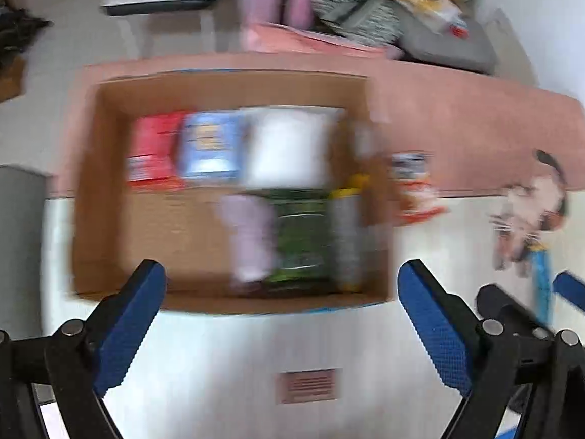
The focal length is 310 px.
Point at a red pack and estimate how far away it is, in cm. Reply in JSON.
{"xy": [154, 154], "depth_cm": 36.8}
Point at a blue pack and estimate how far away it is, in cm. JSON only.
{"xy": [210, 151], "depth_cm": 38.4}
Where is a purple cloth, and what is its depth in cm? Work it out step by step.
Position in the image: (250, 235)
Opposite edges: (242, 194), (259, 282)
Size in the image = sqrt((259 - 242)**2 + (282 - 194)**2) = 90 px
True size ~ 10.4 cm
Distance from the camera = focal length * true size / size in the image = 310 * 10.4 / 90 = 35.8 cm
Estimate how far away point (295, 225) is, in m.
0.34
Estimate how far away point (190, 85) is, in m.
0.35
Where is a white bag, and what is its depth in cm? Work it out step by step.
Position in the image: (288, 146)
Opposite edges: (248, 148), (328, 148)
Size in the image = 328 - 248 = 80 px
True size ~ 9.6 cm
Distance from the camera = focal length * true size / size in the image = 310 * 9.6 / 80 = 37.2 cm
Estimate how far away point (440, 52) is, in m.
0.89
